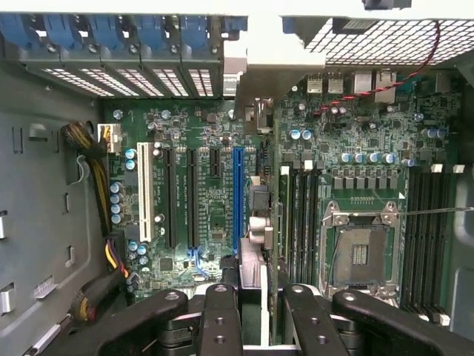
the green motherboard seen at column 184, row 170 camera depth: 0.26m
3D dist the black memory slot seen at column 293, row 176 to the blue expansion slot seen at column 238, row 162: 0.05m
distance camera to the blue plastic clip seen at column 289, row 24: 0.13m
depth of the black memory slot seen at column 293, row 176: 0.26m
